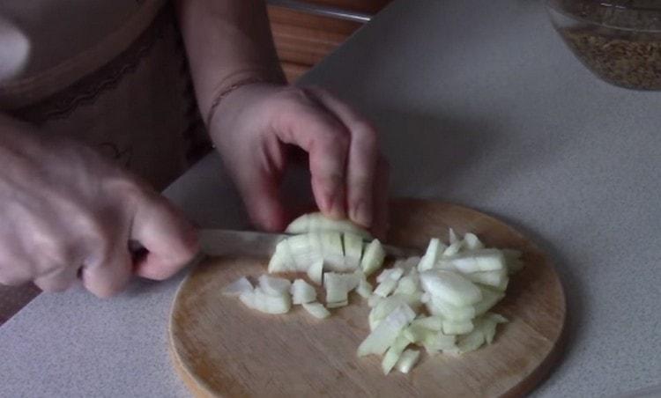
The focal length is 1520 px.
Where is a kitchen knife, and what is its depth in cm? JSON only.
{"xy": [261, 243], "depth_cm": 107.0}
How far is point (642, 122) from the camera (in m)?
1.210
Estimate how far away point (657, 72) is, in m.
1.238
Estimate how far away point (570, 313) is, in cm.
101.9
